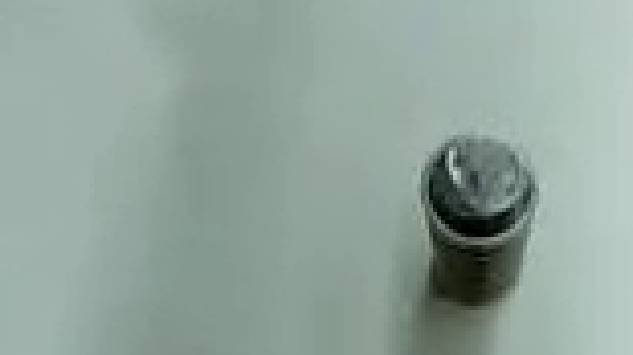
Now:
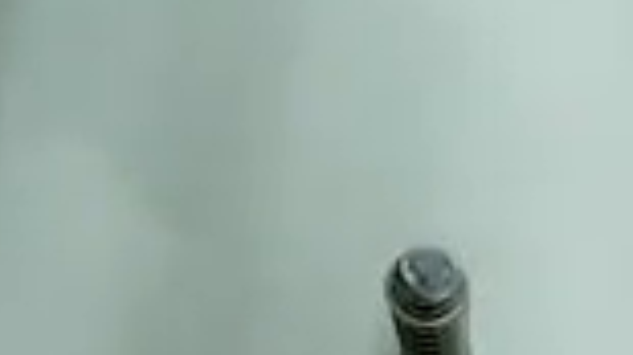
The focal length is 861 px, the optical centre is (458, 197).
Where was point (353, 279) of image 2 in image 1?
[382, 157]
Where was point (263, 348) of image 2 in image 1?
[267, 227]
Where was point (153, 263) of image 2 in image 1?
[148, 108]
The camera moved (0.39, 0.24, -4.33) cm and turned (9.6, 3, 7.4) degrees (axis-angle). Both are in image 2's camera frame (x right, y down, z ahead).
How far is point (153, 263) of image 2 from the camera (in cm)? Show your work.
Match in image 1: (148, 108)
Lens distortion: too large to triangulate
Depth ≈ 22.2 cm
